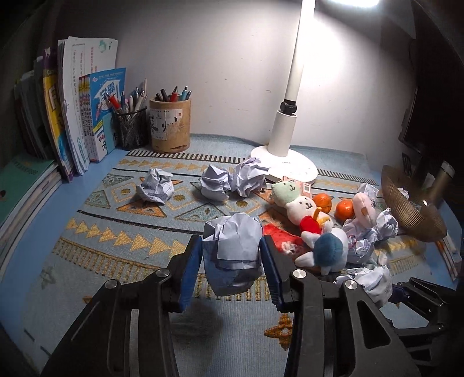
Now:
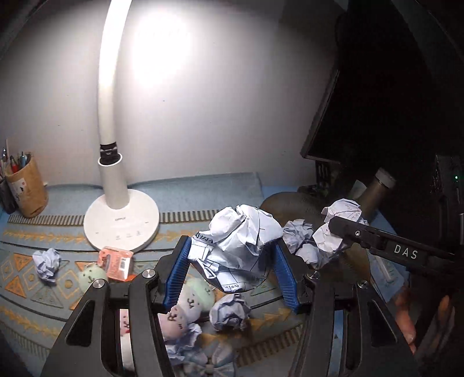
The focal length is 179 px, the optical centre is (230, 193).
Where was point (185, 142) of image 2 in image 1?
[328, 119]
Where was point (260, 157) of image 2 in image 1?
[369, 143]
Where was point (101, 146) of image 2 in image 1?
[285, 101]
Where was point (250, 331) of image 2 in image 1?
[390, 250]
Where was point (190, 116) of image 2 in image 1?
[334, 101]
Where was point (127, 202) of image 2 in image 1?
[287, 153]
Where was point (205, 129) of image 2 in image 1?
[341, 113]
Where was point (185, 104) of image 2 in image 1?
[332, 92]
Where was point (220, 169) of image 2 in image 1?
[345, 147]
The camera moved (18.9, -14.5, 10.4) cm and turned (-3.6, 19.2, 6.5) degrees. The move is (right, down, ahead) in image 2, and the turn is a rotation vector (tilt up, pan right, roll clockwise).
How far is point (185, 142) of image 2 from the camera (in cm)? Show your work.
In image 1: (328, 119)
Lens distortion: too large to triangulate
Estimated depth: about 34.9 cm
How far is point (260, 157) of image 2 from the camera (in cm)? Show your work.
In image 1: (369, 143)
Lens distortion: too large to triangulate
Estimated depth: about 43.4 cm
